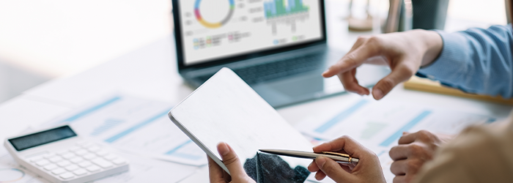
Q: How far apart, point to point, are pixel column 256, row 25 and the calculator display seen at column 42, row 137?
A: 0.51 meters
Q: The laptop keyboard seen at column 278, row 68 is how far from the camera?
A: 1.38 meters
Q: Can you tell how far pixel column 232, row 40 is from the camera?
A: 1.38 meters
